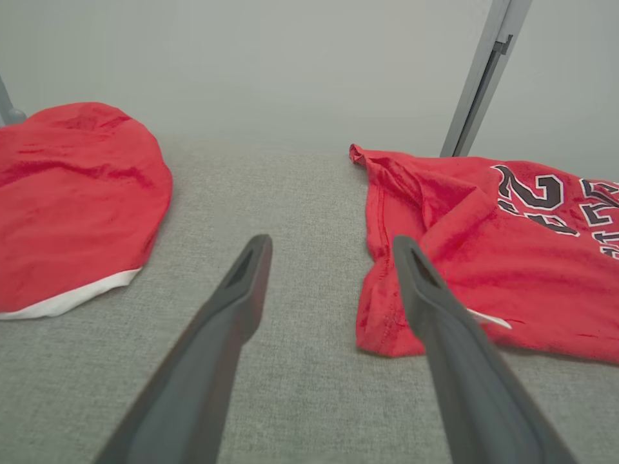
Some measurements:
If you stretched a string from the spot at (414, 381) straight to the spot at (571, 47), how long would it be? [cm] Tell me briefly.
The spot at (414, 381) and the spot at (571, 47) are 70.1cm apart.
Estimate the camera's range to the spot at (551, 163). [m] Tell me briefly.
The camera is separated from the spot at (551, 163) by 0.662m.
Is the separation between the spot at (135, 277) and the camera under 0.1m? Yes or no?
No.
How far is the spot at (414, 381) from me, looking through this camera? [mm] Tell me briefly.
The spot at (414, 381) appears at a camera distance of 172mm.
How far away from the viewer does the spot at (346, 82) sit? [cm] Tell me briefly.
Measured from the camera, the spot at (346, 82) is 61.9cm away.
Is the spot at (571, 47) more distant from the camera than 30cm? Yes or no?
Yes.
